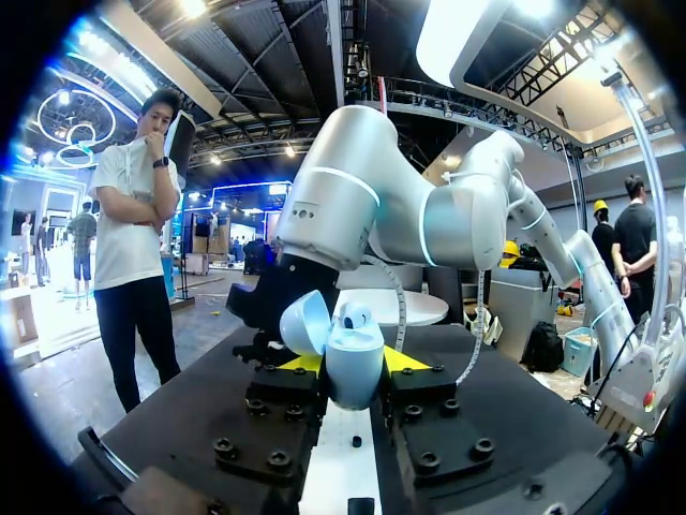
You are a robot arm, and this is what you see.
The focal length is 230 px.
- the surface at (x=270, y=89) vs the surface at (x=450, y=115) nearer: The surface at (x=450, y=115)
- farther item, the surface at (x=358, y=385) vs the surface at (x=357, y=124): The surface at (x=357, y=124)
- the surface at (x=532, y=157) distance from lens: 2.8 m
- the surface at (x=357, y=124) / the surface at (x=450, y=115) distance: 3.7 m
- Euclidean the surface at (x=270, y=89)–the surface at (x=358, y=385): 5.4 m
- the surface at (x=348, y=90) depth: 2.6 m
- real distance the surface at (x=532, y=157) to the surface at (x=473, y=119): 1.4 m
